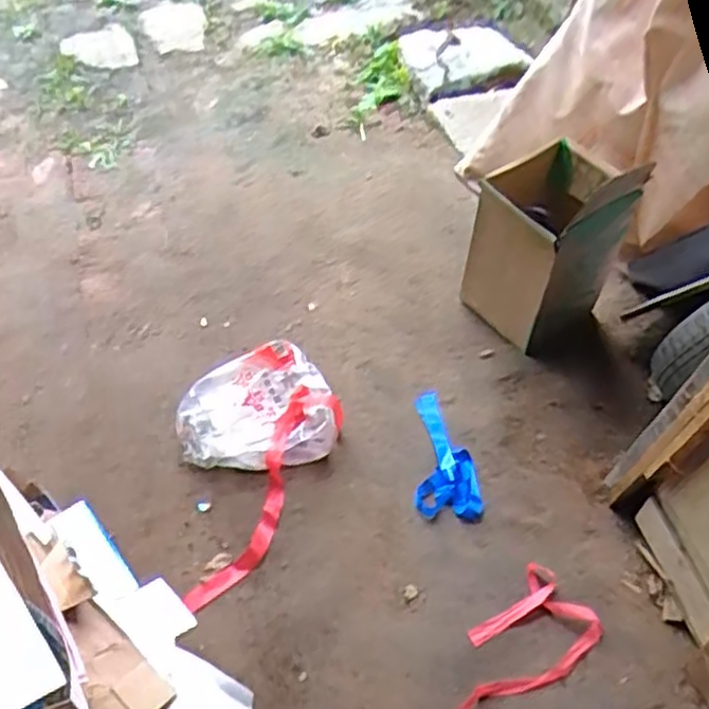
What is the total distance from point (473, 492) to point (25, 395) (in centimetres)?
89.1

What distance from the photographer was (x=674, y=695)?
1.172 meters

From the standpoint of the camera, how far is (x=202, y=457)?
1402mm

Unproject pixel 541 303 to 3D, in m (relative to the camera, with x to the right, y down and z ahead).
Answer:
(0.374, -0.103, 1.506)

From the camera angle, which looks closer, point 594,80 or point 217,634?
point 217,634

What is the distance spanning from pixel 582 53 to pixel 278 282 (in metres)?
0.839

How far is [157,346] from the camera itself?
1611mm

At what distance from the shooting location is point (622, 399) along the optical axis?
1578mm

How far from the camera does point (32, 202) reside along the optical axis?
6.285 ft

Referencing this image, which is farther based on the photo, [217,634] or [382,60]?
[382,60]

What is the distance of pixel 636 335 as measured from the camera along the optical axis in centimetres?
165.9

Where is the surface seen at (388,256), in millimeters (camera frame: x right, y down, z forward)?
(80, -227, 1740)

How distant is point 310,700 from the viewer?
1.136m

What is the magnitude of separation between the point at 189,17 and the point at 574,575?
6.793ft

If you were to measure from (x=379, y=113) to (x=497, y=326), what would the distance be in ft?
2.905

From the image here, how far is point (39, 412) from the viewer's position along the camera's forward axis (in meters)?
1.450

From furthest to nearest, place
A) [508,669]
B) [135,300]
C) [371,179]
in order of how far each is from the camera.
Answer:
[371,179]
[135,300]
[508,669]

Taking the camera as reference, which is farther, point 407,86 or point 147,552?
point 407,86

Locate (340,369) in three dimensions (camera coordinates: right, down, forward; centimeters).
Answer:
(-3.0, 3.2, 156.0)

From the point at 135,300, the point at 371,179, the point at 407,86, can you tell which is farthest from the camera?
the point at 407,86

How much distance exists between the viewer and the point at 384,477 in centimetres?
140.1

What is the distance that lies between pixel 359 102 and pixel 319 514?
4.500 ft

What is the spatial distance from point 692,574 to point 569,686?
0.895 feet
